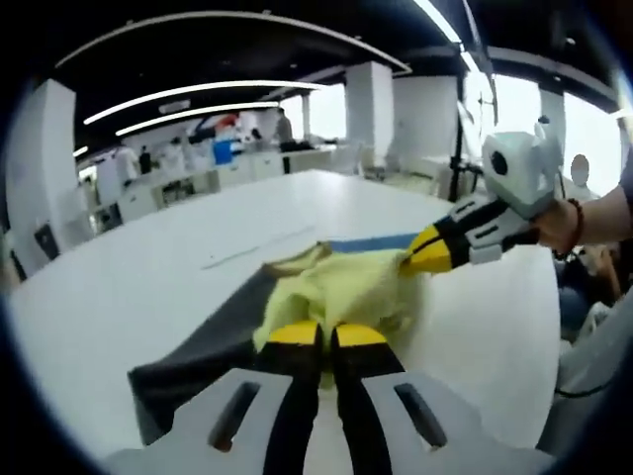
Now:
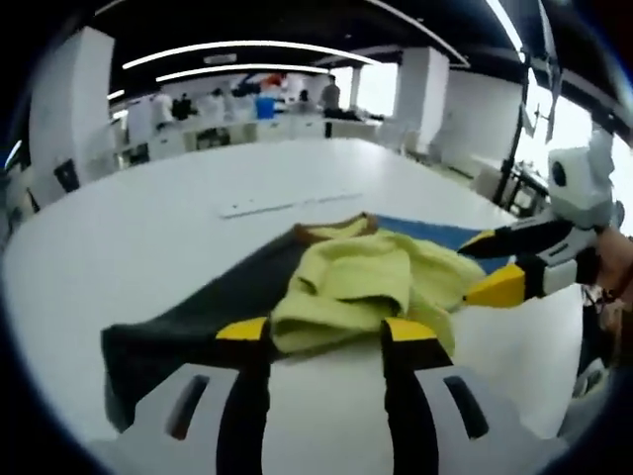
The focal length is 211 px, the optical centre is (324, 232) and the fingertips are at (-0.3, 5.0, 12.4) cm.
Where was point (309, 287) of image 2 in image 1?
[282, 314]
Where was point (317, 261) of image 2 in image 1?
[286, 291]
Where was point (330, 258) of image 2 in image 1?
[296, 287]
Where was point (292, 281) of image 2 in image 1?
[267, 311]
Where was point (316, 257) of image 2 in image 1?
[285, 288]
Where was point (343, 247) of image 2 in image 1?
[305, 275]
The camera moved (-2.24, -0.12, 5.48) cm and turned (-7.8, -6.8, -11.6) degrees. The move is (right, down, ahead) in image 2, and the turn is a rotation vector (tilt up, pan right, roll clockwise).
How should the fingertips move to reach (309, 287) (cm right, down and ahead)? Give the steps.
Same point in image 1: (282, 314)
Lens distortion: too large to triangulate
Depth ≈ 18.7 cm
Right of the camera = (x - centre x) * depth / focal length = (309 - 324) * 18.7 / 211 = -1.3 cm
Down from the camera = (y - centre y) * depth / focal length = (287 - 232) * 18.7 / 211 = 4.9 cm
From the fingertips = (right, down, depth) - fingertips = (-1.3, 4.9, 18.7) - (-0.3, 5.0, 12.4) = (-1.0, -0.1, 6.3) cm
Between the fingers? no
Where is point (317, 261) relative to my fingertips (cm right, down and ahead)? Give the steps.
Same point in image 1: (286, 291)
Lens distortion: too large to triangulate
Depth ≈ 20.7 cm
Right of the camera = (x - centre x) * depth / focal length = (317 - 324) * 20.7 / 211 = -0.7 cm
Down from the camera = (y - centre y) * depth / focal length = (261 - 232) * 20.7 / 211 = 2.8 cm
From the fingertips = (right, down, depth) - fingertips = (-0.7, 2.8, 20.7) - (-0.3, 5.0, 12.4) = (-0.4, -2.2, 8.3) cm
Between the fingers? no
